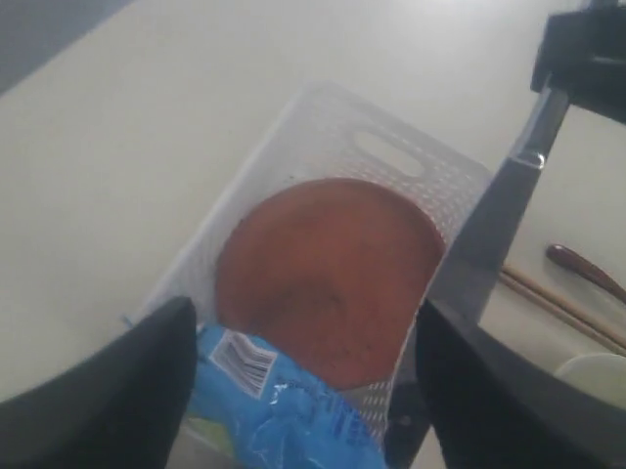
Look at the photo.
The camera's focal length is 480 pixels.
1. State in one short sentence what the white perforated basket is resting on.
The white basket is on the pale tabletop.
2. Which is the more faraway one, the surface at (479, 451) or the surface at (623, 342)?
the surface at (623, 342)
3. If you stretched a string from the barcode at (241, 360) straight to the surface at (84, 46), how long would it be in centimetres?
32.7 centimetres
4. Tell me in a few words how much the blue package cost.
Can't tell from the photo.
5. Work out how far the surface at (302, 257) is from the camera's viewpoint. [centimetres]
33.0 centimetres
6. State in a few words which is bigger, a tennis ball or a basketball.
A basketball is bigger.
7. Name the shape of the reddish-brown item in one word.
Round
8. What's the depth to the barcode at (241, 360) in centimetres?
21.4 centimetres
